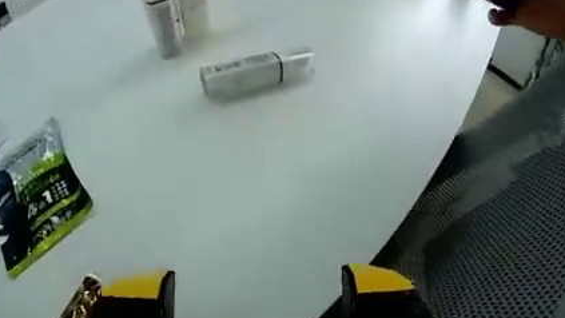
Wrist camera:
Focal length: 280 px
Prompt: To bring the slim tube at x=164, y=24 horizontally closer to the green-and-black sachet at x=38, y=194, is moving it rightward in the image the wrong way?
Response: Yes

Prompt: Looking through the camera, which side of the green-and-black sachet at x=38, y=194 does the silver tube at x=257, y=74 sit on, right or left?
Response: Right

Prompt: Suppose the slim tube at x=164, y=24 and the silver tube at x=257, y=74 trade spots. Would the slim tube at x=164, y=24 then be the one farther left in the image?
Response: No

Prompt: After turning the picture upside down, would the silver tube at x=257, y=74 end up nearer the top edge than the slim tube at x=164, y=24?
Response: Yes

Prompt: Would a student be correct in claiming the camera is closer to the green-and-black sachet at x=38, y=194 than to the slim tube at x=164, y=24?
Response: Yes

Prompt: If a printer prints this photo starting from its bottom edge, which of the slim tube at x=164, y=24 or the green-and-black sachet at x=38, y=194 gets printed first?
Response: The green-and-black sachet

